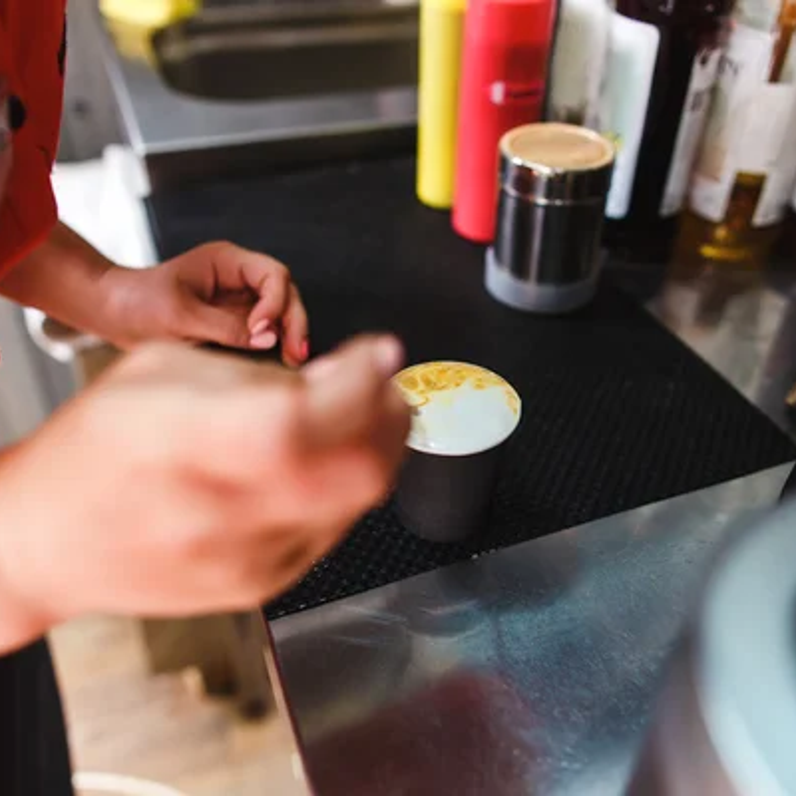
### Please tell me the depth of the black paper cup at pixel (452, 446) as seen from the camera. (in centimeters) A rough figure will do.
60

